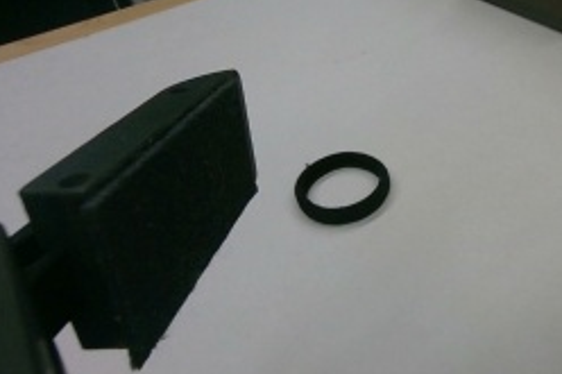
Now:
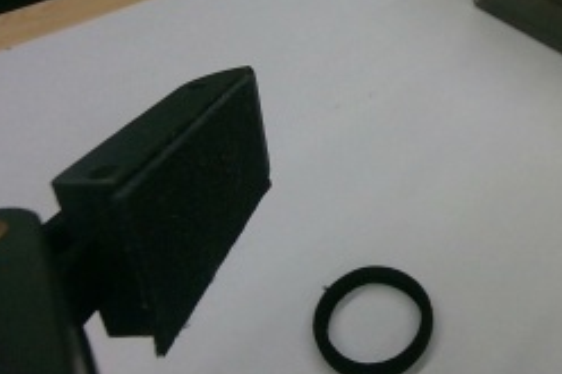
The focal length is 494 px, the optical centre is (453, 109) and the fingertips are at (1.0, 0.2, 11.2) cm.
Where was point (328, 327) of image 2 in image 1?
[308, 192]
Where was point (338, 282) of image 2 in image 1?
[319, 161]
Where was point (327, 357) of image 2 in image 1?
[304, 209]
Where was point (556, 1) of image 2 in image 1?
out of view
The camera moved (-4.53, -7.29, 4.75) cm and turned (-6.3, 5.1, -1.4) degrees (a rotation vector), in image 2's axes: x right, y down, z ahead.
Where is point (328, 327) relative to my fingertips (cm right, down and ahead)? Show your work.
Same point in image 1: (308, 192)
Lens distortion: small
Without the rotation = (308, 192) rotated by (6.3, -5.1, 1.4) degrees = (260, 134)
Shift in y = 134 - 327 = -193 px
Pixels from centre = 134 - 109 = 25 px
Depth = (focal length · move down - pixels from centre · move ahead) / shift = (494 · (-7.29) - 25 · 4.75) / (-193) = (-3601.26 - 118.75) / (-193) = -3720.01 / (-193) = 19.3 cm
Right of the camera = (x - centre x) · depth / focal length = (328 - 453) · 19.3 / 494 = -4.9 cm
Down from the camera = (y - centre y) · depth / focal length = (327 - 109) · 19.3 / 494 = 8.5 cm
Offset = (right, down, depth) - fingertips = (-4.9, 8.5, 19.3) - (1.0, 0.2, 11.2) = (-5.9, 8.3, 8.1) cm
If I closed now, would that point be between the fingertips? no
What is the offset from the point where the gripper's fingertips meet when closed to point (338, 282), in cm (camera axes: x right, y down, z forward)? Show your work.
Same point in image 1: (319, 161)
Lens distortion: small
Without the rotation = (319, 161) rotated by (6.3, -5.1, 1.4) degrees = (271, 103)
Shift in y = 103 - 282 = -179 px
Pixels from centre = 103 - 109 = -6 px
Depth = (focal length · move down - pixels from centre · move ahead) / shift = (494 · (-7.29) - (-6) · 4.75) / (-179) = (-3601.26 - (-28.5)) / (-179) = -3572.76 / (-179) = 20.0 cm
Right of the camera = (x - centre x) · depth / focal length = (338 - 453) · 20.0 / 494 = -4.7 cm
Down from the camera = (y - centre y) · depth / focal length = (282 - 109) · 20.0 / 494 = 7.0 cm
Offset = (right, down, depth) - fingertips = (-4.7, 7.0, 20.0) - (1.0, 0.2, 11.2) = (-5.7, 6.8, 8.8) cm
If I closed now, would that point be between the fingertips? no
